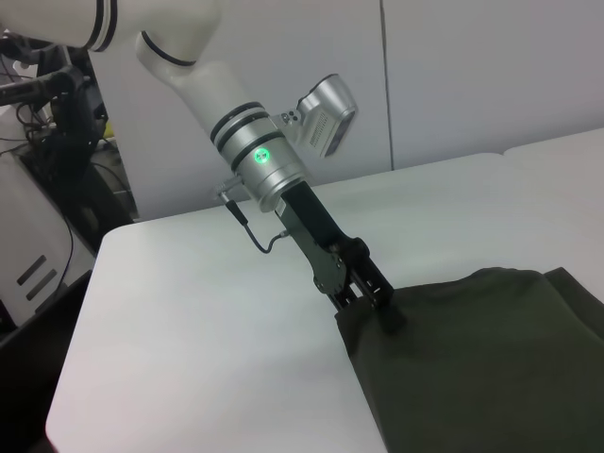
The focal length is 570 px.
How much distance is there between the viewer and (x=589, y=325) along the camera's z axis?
48.6 cm

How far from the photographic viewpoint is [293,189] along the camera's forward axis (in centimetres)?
47.0

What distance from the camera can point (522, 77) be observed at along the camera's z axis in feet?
2.74

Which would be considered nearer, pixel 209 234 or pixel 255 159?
pixel 255 159

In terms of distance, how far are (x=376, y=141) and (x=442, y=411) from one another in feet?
1.65

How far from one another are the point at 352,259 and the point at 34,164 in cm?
148.6

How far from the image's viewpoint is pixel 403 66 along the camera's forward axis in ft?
2.63

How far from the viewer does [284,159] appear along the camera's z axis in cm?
46.9

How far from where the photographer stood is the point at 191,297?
0.62 metres

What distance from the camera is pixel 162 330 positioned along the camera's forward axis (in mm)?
578

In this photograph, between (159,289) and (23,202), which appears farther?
(23,202)

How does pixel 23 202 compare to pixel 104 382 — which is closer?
pixel 104 382

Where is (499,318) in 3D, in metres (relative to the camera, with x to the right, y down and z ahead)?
(0.169, 0.080, 0.507)

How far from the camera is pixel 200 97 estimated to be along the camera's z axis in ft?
1.53

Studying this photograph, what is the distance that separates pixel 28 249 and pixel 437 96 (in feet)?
4.59

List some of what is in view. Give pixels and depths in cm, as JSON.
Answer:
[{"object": "shirt", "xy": [491, 368], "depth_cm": 45.7}]

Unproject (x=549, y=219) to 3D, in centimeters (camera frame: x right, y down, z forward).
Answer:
(27.7, -1.0, 65.9)

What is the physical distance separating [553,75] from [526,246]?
1.161ft
